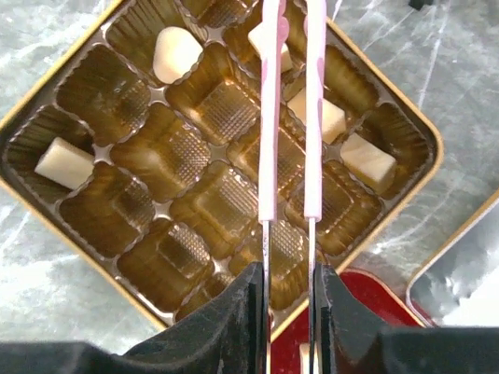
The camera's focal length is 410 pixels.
### Would moving the gripper 10 cm in its pointing direction leave it still before the gold tin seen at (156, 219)?
no

### Is the gold tin left or right of the robot hand?
left

